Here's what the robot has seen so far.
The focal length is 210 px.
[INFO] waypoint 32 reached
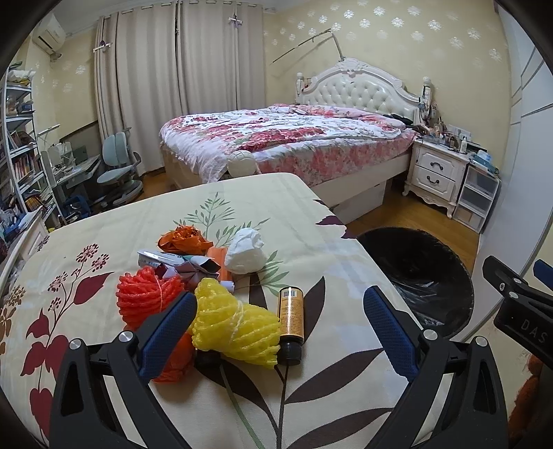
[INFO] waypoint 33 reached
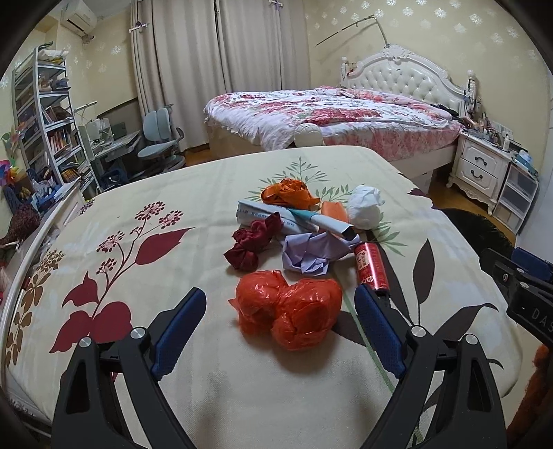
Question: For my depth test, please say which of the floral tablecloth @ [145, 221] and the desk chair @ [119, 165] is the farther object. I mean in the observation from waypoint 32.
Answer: I'd go with the desk chair.

